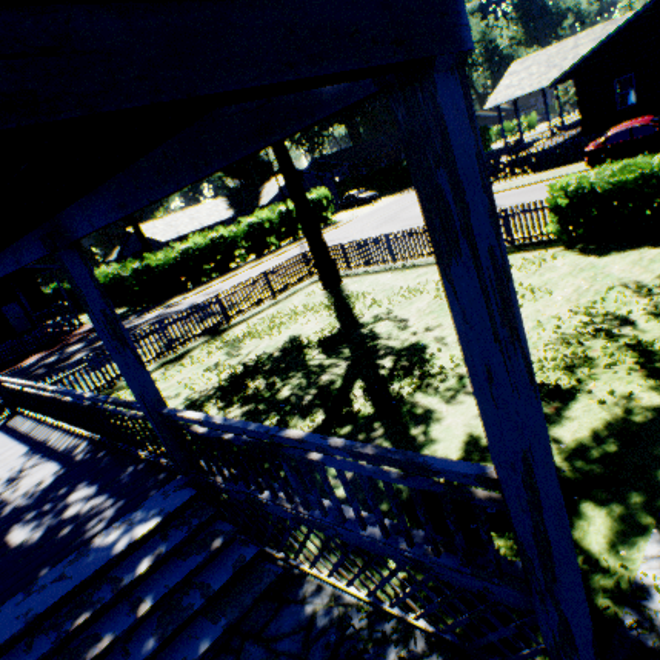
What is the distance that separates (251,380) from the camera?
12719 mm

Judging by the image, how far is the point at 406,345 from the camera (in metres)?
11.1

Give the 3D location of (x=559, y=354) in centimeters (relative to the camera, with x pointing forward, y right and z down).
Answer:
(814, 395, 44)

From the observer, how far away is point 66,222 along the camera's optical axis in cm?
544

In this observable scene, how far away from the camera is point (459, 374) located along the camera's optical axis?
28.9 ft

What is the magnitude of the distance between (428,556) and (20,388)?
1175cm

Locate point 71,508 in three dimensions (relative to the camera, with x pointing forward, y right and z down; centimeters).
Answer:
(709, -361, 254)

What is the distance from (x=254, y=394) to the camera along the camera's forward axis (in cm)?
1169

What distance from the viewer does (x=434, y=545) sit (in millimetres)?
3534

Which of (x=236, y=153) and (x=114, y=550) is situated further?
(x=114, y=550)

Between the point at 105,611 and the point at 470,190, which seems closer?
the point at 470,190

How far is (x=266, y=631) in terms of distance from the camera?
497 cm

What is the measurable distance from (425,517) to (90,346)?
27.6m

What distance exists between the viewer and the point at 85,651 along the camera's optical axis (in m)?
4.72

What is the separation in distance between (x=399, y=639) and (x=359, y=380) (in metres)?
6.19

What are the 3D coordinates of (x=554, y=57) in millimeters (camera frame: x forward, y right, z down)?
(31404, 14321, -17113)

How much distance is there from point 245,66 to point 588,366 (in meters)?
7.42

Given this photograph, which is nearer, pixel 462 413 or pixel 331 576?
pixel 331 576

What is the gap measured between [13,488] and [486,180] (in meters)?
9.52

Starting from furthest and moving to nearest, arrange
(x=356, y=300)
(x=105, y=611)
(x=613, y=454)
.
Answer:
(x=356, y=300), (x=105, y=611), (x=613, y=454)

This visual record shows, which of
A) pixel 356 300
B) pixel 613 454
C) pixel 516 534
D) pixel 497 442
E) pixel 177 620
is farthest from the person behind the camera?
pixel 356 300

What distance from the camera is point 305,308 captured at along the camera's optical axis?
18.0m

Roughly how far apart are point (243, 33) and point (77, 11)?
0.40m
